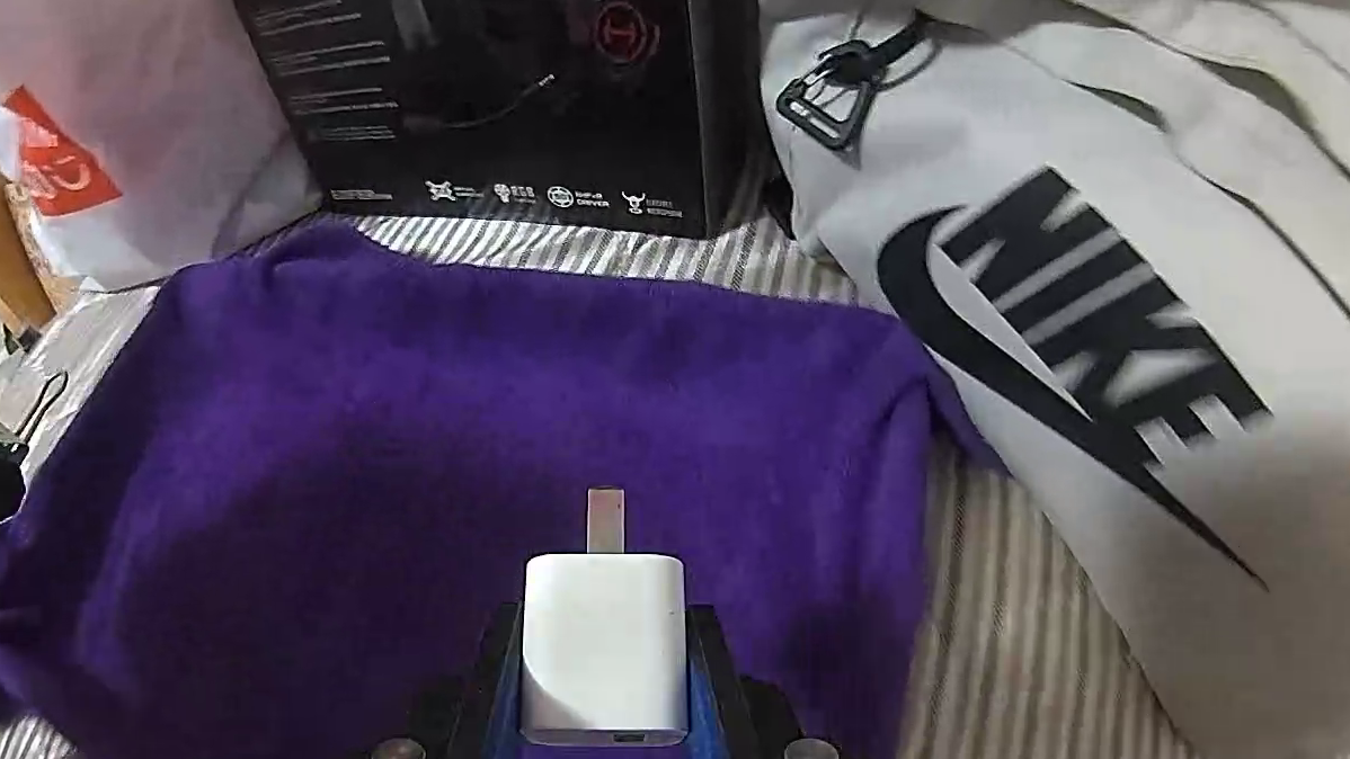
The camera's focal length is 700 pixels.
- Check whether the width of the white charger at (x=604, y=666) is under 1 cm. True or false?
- false
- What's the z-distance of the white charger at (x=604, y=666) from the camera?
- The white charger at (x=604, y=666) lies at roughly 9.9 cm from the camera.
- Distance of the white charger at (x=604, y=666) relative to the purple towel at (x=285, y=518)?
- The distance separating the purple towel at (x=285, y=518) and the white charger at (x=604, y=666) is roughly 18.0 cm.
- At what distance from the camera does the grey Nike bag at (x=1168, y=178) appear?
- Seen from the camera, the grey Nike bag at (x=1168, y=178) lies at a depth of 11.1 cm.
